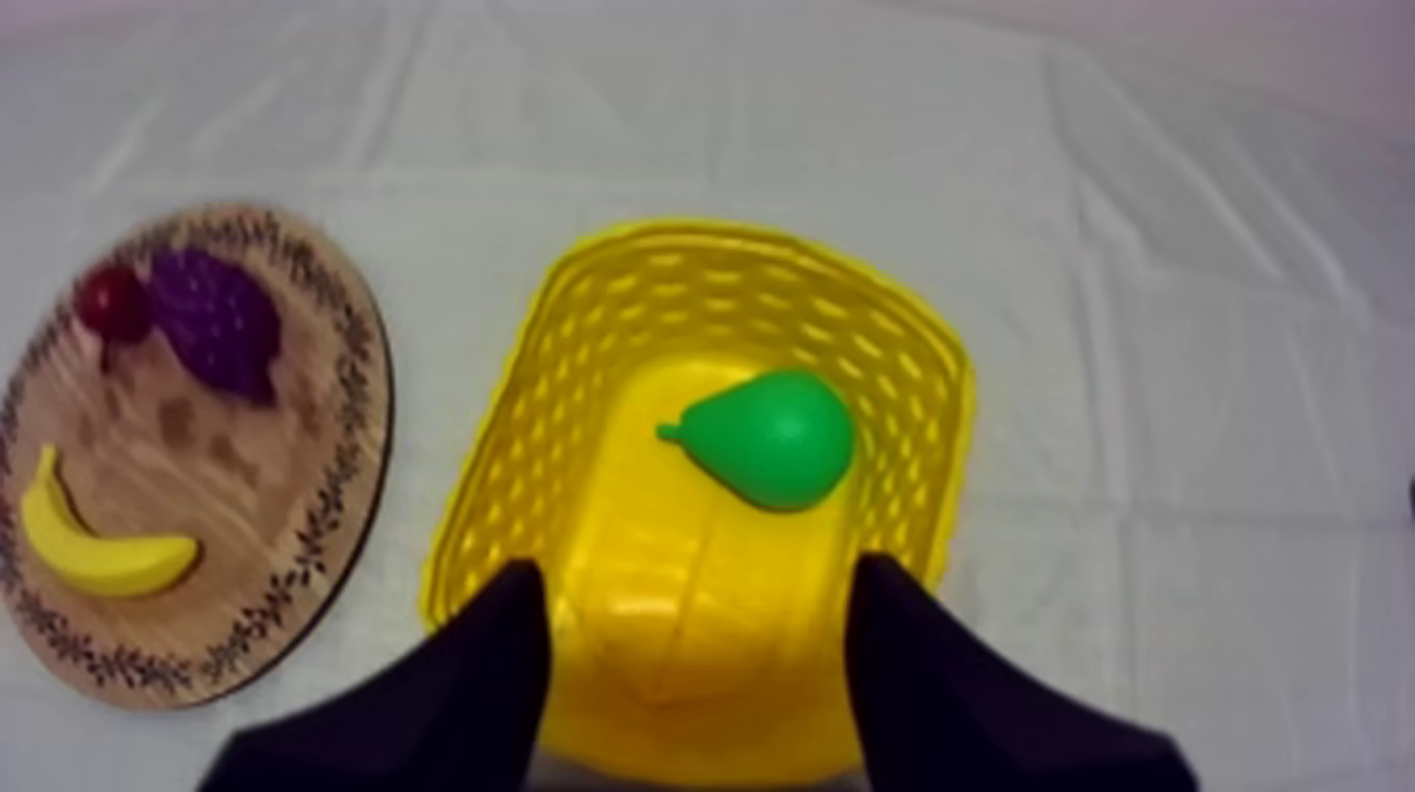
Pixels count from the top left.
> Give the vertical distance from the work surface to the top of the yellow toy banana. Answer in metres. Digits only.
0.033
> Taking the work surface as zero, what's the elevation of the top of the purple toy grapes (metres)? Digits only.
0.048
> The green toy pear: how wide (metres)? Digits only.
0.066
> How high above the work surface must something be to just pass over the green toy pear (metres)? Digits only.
0.054
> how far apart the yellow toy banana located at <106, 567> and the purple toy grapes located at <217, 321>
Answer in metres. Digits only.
0.143
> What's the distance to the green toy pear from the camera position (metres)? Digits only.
0.356
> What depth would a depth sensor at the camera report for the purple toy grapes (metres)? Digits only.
0.362
